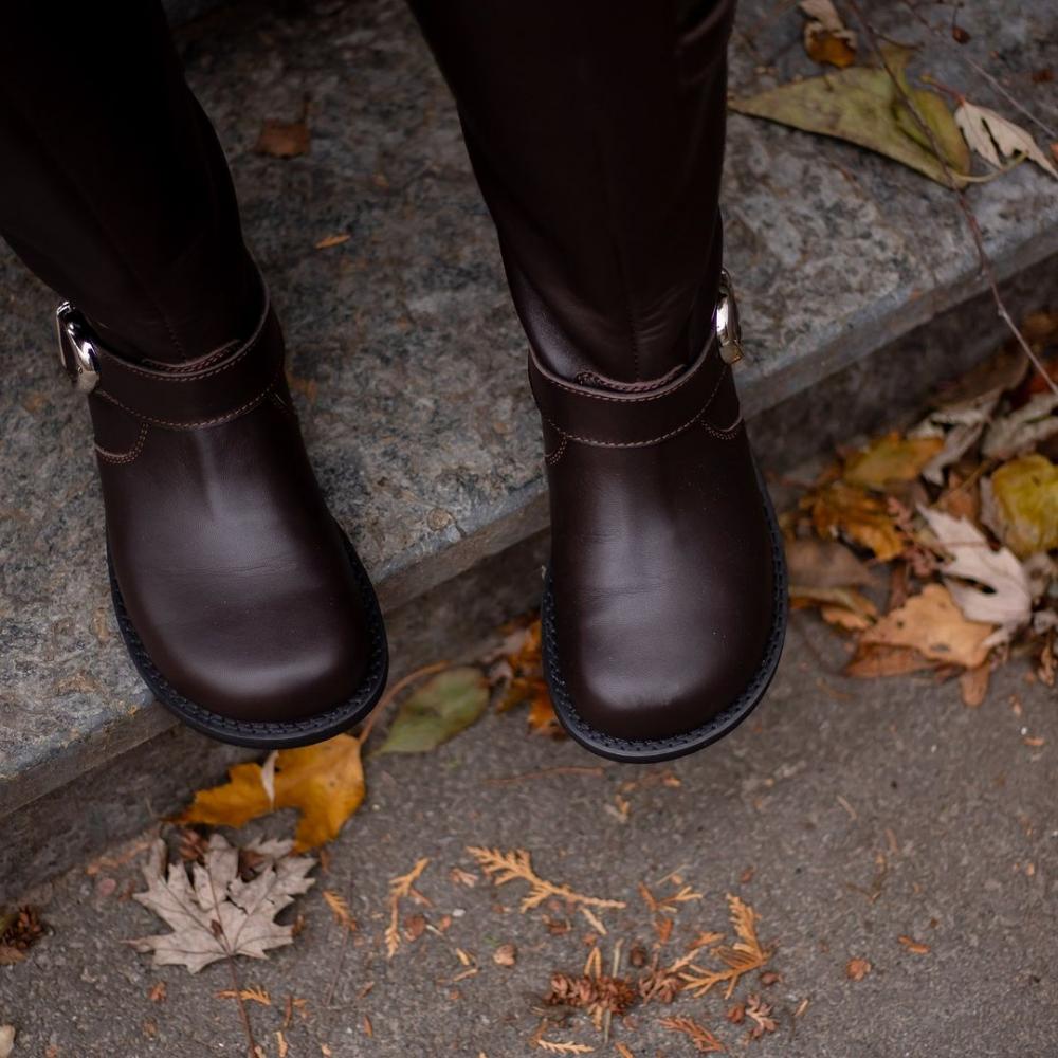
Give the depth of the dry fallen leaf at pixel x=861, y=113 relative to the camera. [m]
approximately 0.971 m
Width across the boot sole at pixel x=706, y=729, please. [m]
approximately 0.108 m
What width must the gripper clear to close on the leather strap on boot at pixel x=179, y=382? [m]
approximately 0.027 m
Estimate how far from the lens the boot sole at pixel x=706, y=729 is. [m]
approximately 0.814 m
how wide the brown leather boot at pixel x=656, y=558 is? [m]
approximately 0.101 m
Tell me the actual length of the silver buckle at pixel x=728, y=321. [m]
approximately 0.041 m
